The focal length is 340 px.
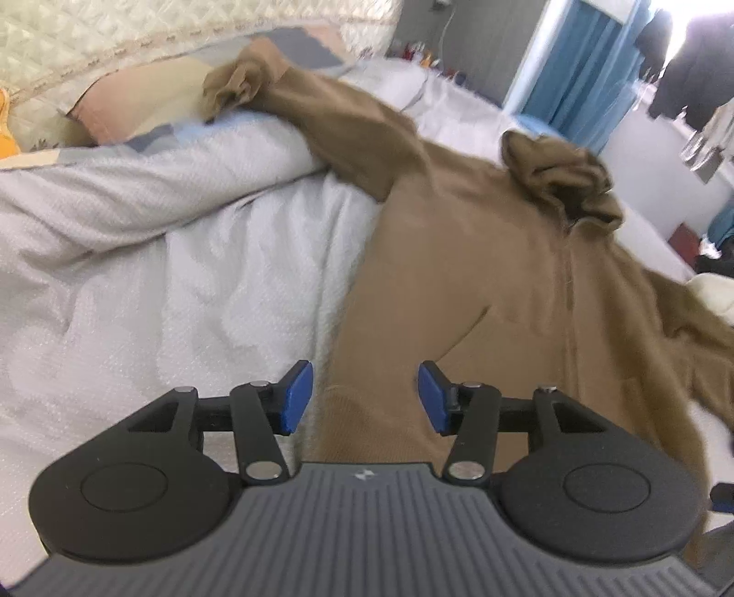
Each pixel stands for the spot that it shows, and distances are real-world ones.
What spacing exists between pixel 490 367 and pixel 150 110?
0.573 meters

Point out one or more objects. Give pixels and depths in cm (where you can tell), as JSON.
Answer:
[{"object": "hood", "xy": [559, 179], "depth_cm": 55.3}, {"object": "patterned pillow", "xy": [152, 101], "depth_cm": 39.4}, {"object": "pale textured cover", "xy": [137, 298], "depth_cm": 28.5}, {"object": "large tan-brown zip hoodie", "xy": [463, 257], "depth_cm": 42.3}, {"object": "quilted headboard", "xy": [91, 37]}]

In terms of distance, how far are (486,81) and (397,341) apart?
148.5cm

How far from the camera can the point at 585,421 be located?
0.247 feet

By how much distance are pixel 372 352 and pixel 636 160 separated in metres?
2.489

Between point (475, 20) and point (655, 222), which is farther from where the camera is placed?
point (655, 222)

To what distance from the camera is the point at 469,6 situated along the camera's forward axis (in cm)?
108.6

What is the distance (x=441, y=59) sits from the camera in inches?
51.43

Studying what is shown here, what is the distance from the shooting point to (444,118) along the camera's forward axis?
746 millimetres

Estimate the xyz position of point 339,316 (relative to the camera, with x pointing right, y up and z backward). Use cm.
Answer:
(-2.9, -2.3, -32.9)

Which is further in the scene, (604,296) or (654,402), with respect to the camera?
(604,296)

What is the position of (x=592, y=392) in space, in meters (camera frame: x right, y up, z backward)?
(0.259, -0.117, -0.330)

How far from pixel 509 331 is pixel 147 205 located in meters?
0.423

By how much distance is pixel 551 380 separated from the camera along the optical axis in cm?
33.0

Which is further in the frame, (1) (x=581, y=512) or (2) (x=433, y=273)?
(2) (x=433, y=273)

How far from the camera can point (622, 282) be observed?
487mm

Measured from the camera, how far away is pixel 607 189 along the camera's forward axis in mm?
561

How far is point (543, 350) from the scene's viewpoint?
1.179 ft
